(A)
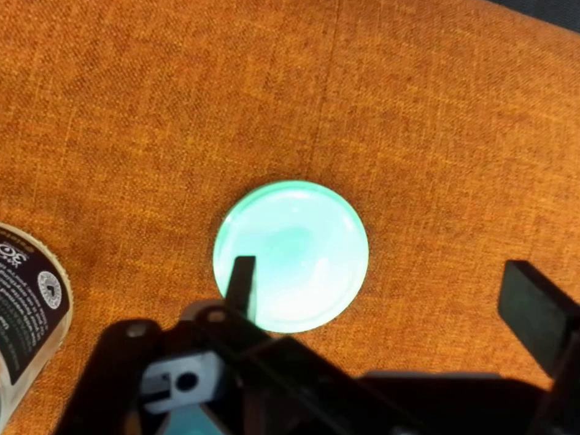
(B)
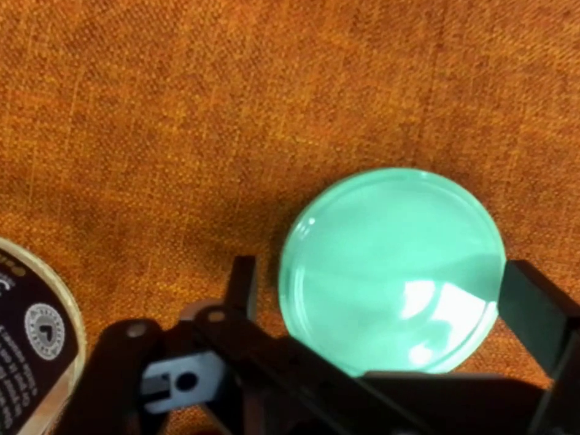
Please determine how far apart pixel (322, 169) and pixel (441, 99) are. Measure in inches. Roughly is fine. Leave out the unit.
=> 2
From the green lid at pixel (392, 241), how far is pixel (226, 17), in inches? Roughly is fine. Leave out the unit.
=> 4
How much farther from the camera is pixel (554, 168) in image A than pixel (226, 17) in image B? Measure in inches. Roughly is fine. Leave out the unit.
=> 4
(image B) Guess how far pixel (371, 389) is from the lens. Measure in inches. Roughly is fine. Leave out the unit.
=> 3
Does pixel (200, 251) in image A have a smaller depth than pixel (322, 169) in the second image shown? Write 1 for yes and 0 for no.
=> 0
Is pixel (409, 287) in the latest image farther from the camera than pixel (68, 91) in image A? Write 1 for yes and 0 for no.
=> 0
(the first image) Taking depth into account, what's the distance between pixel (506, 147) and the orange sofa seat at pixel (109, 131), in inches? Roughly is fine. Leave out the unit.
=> 9
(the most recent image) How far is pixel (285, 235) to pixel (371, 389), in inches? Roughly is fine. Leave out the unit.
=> 4
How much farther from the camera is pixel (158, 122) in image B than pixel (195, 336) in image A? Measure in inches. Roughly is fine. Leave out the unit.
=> 2
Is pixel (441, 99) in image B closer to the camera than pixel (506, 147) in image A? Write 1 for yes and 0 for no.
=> 1
